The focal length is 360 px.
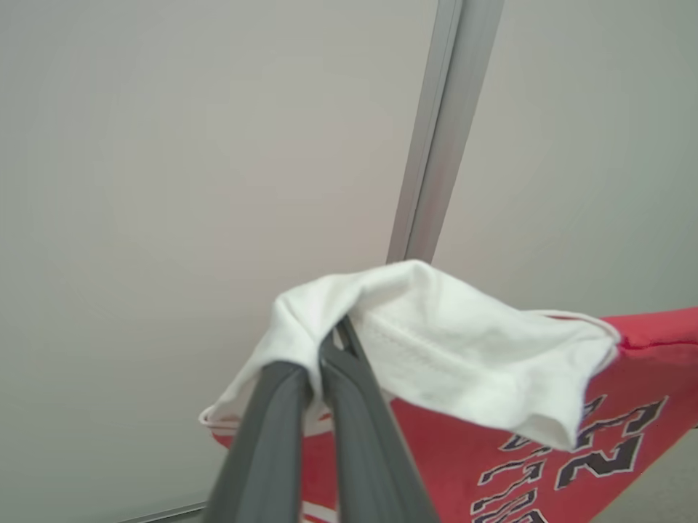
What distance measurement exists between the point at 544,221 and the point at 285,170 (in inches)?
16.43

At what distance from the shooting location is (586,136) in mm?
517

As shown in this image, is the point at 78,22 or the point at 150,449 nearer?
the point at 78,22

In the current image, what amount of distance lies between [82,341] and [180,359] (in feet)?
0.354

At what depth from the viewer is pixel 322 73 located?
344 millimetres

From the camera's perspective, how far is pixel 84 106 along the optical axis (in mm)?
269

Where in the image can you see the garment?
(671, 364)

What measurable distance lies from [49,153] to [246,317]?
10.04 inches

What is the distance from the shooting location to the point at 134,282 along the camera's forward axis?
349 millimetres

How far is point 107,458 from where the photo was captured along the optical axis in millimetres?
433

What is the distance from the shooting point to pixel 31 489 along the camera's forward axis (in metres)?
0.403

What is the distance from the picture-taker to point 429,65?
38.6 centimetres

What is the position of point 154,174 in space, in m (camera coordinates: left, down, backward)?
(0.179, -0.080, -0.315)

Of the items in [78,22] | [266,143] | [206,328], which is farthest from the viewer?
[206,328]

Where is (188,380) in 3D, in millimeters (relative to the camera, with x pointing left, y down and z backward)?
(206, 154, -432)

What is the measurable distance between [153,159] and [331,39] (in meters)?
0.198

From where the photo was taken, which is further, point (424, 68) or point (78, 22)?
point (424, 68)

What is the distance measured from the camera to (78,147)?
27.8 centimetres
